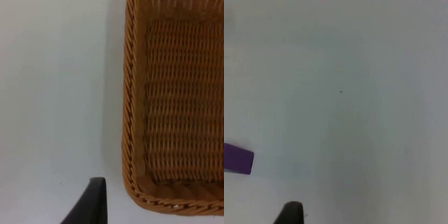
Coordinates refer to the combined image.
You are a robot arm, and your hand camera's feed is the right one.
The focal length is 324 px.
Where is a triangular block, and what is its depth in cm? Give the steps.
Location: (228, 159)
Opposite edges: (227, 171), (230, 144)
Span in the image = sqrt((230 - 227)^2 + (171 - 144)^2) = 27 px
Physical span: about 3.2 cm
Depth = focal length * physical span / span in the image = 324 * 3.2 / 27 = 38.4 cm
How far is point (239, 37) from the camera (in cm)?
47.6
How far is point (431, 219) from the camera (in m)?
0.383
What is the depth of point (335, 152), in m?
0.413
